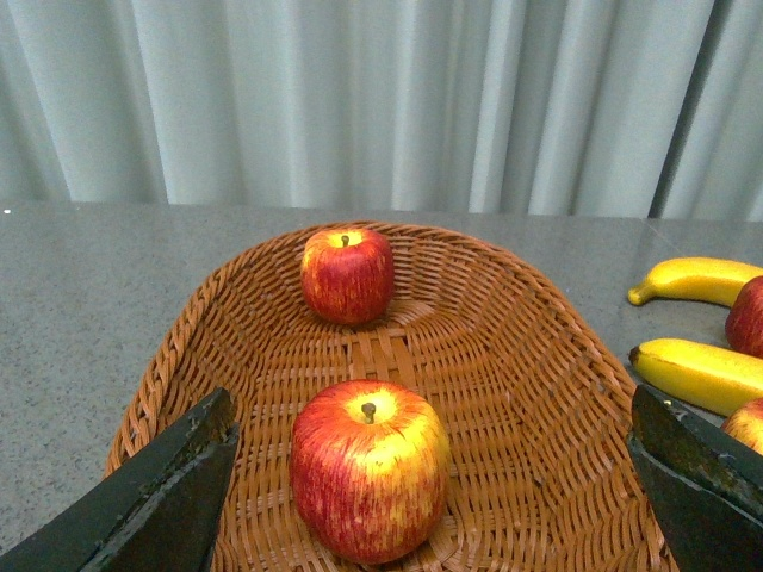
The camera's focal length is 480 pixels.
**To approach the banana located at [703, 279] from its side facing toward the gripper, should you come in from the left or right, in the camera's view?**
left

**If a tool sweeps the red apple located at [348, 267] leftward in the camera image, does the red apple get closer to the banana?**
no

